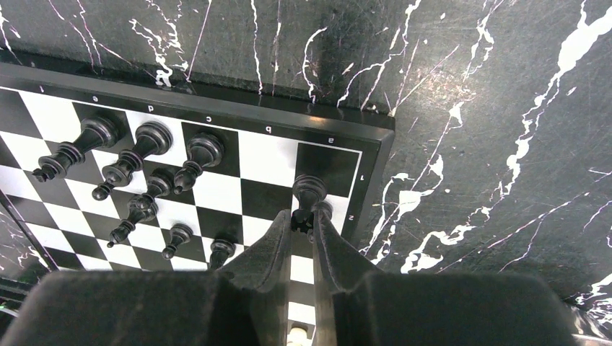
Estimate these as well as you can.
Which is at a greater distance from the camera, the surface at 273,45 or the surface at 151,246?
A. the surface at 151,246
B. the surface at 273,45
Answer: A
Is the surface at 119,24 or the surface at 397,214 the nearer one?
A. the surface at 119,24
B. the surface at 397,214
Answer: A
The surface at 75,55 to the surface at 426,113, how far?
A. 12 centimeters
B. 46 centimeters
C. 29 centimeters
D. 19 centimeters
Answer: D
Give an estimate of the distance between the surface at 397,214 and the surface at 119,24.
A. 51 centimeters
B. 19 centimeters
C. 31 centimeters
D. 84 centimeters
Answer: B
